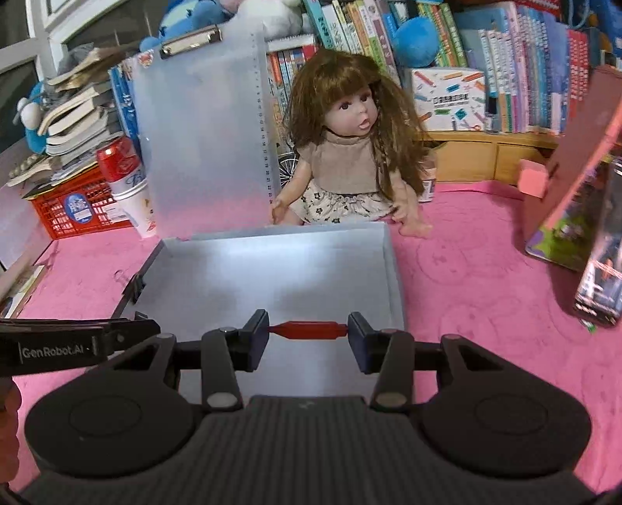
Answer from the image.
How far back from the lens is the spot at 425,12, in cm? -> roughly 30.1 cm
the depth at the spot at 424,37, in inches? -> roughly 11.4 in
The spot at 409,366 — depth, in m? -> roughly 0.070 m
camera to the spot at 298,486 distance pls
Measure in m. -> roughly 0.034 m
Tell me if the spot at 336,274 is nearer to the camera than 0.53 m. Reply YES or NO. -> YES
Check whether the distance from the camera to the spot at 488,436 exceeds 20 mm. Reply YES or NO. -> YES
